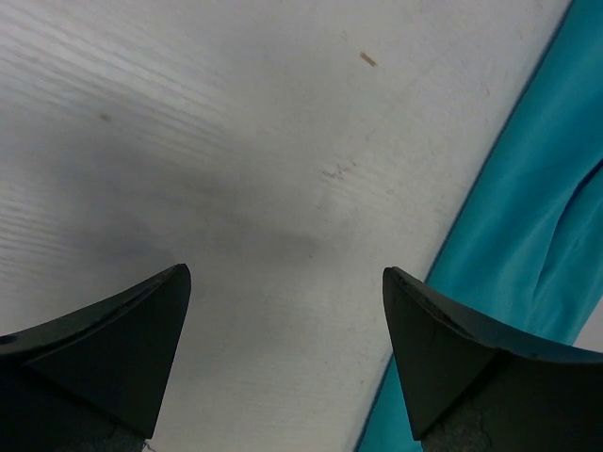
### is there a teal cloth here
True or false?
True.

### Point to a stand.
Not in view.

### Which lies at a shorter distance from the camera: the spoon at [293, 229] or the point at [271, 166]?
Not in this picture.

